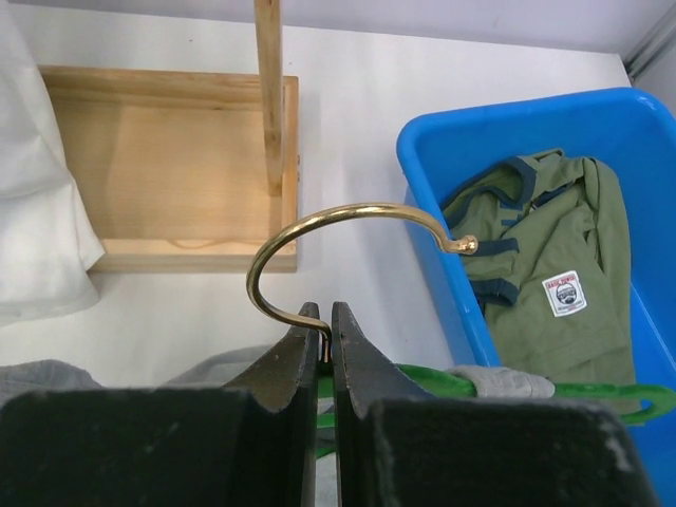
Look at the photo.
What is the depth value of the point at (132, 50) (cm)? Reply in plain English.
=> The camera is 56.0 centimeters from the point at (132, 50).
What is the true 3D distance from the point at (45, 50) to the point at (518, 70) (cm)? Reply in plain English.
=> Roughly 66.7 centimeters.
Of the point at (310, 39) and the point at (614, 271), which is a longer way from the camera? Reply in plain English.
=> That's the point at (310, 39).
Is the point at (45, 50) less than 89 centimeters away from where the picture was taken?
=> yes
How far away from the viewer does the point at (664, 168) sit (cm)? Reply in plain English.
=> Roughly 43.9 centimeters from the viewpoint.
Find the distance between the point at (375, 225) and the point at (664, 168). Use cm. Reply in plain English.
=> ~31.7 centimeters
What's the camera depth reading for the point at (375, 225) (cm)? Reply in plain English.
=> 49.4 centimeters.
